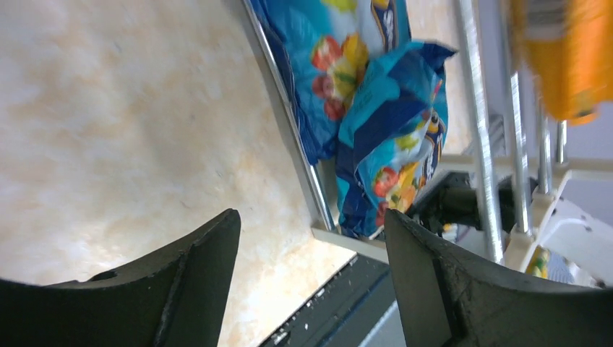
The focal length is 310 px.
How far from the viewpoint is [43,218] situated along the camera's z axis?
197 millimetres

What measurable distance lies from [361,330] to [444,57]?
35.2 cm

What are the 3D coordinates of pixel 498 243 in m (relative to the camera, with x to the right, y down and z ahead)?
(0.119, 0.045, 0.197)

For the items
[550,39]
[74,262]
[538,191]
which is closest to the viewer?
[550,39]

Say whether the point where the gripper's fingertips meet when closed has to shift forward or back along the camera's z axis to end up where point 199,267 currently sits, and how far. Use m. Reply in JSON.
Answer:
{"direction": "back", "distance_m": 0.055}

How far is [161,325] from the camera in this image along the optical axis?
71 millimetres

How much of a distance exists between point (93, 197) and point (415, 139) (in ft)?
0.872

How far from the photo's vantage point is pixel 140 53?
22.4cm

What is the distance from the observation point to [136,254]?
0.771 ft

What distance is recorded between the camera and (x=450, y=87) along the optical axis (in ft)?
1.733

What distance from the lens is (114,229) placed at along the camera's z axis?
0.224 metres

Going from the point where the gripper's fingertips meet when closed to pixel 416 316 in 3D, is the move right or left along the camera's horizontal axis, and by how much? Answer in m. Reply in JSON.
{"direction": "right", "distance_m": 0.035}

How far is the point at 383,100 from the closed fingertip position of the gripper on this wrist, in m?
0.116

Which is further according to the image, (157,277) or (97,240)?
(97,240)

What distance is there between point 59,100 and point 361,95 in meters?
0.209

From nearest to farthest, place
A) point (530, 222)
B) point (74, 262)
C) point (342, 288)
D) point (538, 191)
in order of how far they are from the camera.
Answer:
point (74, 262) < point (530, 222) < point (538, 191) < point (342, 288)

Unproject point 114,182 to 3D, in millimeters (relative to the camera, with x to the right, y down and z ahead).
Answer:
(-141, 6, 222)

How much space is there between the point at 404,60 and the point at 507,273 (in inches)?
9.54

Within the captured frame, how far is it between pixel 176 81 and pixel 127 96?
0.037 metres

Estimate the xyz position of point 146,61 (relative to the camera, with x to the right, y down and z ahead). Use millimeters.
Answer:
(-121, -82, 227)

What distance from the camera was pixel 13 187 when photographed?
18.7 cm

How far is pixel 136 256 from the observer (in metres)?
0.236

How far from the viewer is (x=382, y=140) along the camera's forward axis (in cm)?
22.3

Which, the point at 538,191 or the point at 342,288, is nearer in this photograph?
the point at 538,191

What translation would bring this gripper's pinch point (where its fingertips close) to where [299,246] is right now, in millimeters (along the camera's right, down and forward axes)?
(-13, 60, 192)

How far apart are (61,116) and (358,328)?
15.49 inches

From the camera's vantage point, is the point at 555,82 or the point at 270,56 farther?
the point at 270,56
